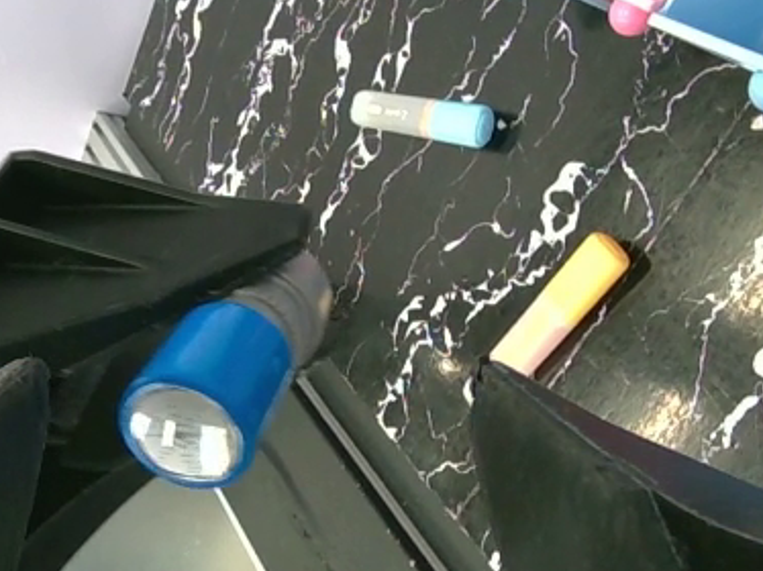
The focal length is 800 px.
In the direction the fingers point, how far is the orange-yellow bar ahead of the jaws? A rough figure will do. Tell me briefly.
6in more.
In this picture, the orange-yellow bar is left of the gripper or right? Tell me briefly.
I'd say right.
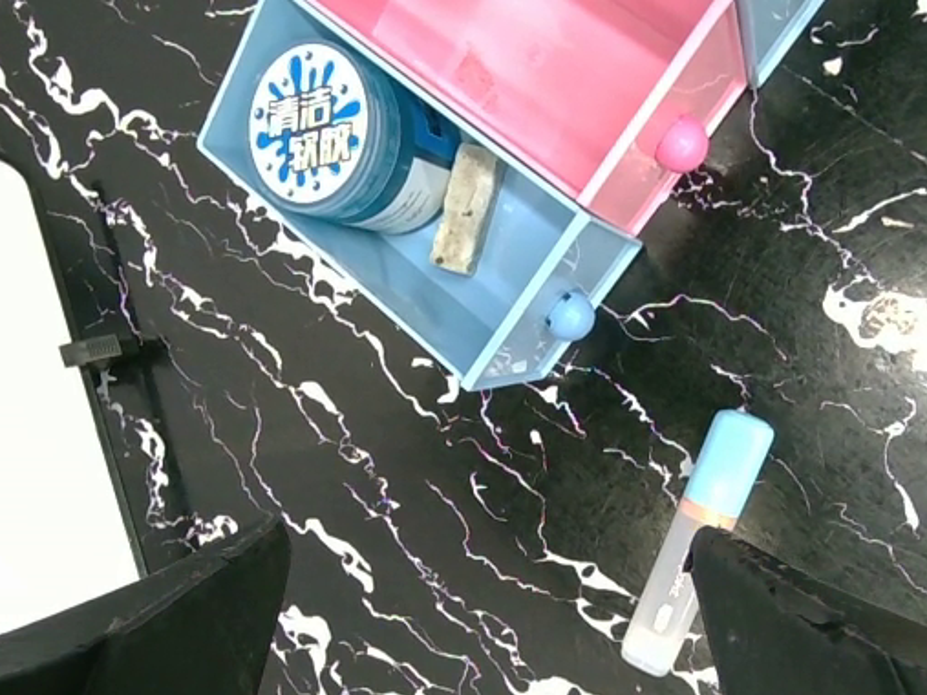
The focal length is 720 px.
In the direction the fingers point, how far is the small eraser at pixel <468, 205> ahead of the jaws? A rough figure will do. Tell me briefly.
8in more.
In this picture, the small eraser at pixel <468, 205> is left of the gripper or right? Tell me briefly.
I'd say left.
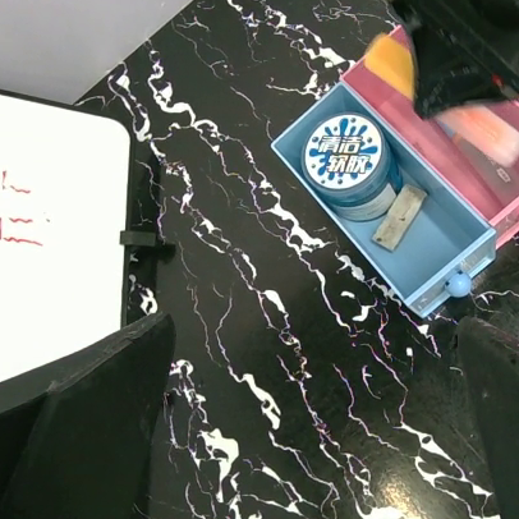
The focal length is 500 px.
In the direction the fingers point, how far is the small eraser at pixel <405, 207> ahead of the jaws? A rough figure will do. Tell me briefly.
8in more.
In this picture, the small eraser at pixel <405, 207> is left of the gripper or right? Tell me briefly.
I'd say right.
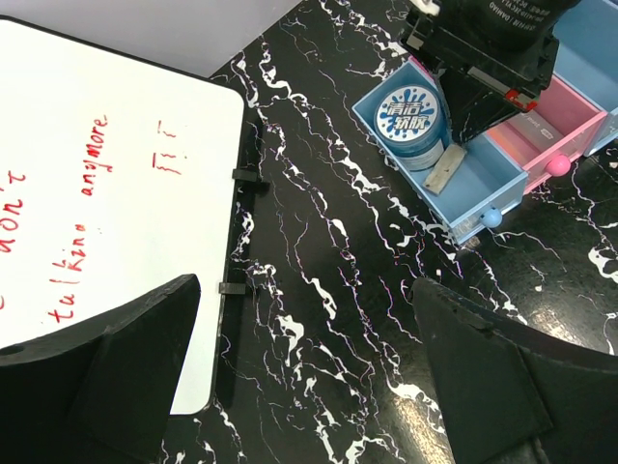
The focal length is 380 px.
In the direction the fingers point, how far is the round tin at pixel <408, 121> ahead of the jaws? A rough figure will do. Tell me briefly.
9in more.
In this picture, the round tin is left of the gripper or right? Tell me briefly.
I'd say right.
